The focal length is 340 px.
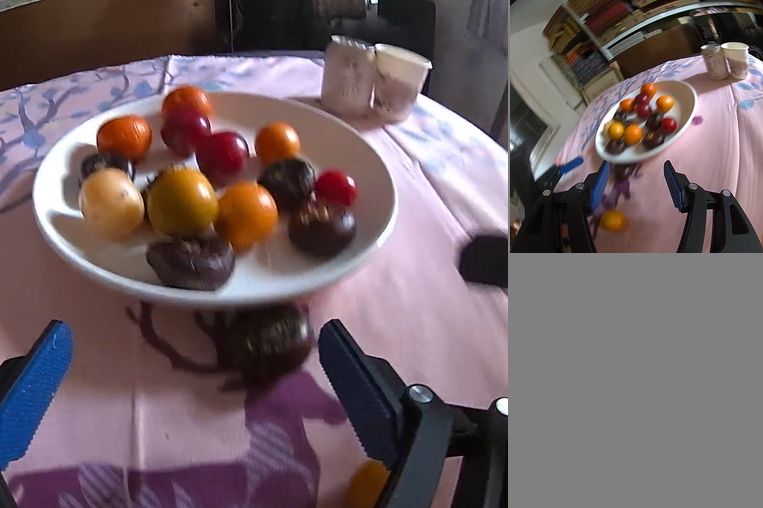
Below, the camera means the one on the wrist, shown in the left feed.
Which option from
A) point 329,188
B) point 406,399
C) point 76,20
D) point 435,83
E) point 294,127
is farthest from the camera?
point 435,83

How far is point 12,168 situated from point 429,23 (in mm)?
1608

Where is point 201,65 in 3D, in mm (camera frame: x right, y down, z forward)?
(-72, -290, 464)

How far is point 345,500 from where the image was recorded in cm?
11.8

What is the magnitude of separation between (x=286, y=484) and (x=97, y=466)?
3.22 inches

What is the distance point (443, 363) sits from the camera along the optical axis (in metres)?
0.17

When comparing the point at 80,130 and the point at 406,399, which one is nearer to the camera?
the point at 406,399

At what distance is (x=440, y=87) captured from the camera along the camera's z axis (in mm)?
1286

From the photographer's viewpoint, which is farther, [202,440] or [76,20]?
[76,20]

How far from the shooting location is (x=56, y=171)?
210mm

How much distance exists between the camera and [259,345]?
14.7cm

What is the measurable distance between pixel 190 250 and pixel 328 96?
1.011 feet

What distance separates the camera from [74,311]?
0.17 metres

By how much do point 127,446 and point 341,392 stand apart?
9.6cm

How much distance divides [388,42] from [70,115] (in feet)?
4.30

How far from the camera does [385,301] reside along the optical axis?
0.20 m

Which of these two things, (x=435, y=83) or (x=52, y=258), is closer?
(x=52, y=258)

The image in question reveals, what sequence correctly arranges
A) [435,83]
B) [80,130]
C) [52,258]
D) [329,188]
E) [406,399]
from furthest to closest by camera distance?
[435,83]
[80,130]
[329,188]
[52,258]
[406,399]

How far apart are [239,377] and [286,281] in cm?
5.9

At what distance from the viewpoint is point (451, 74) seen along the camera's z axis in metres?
1.21

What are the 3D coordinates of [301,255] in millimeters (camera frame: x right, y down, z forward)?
(29, 1, 203)

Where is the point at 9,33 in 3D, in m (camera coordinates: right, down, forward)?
(-0.723, -0.688, 0.677)

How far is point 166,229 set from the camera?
16.8cm
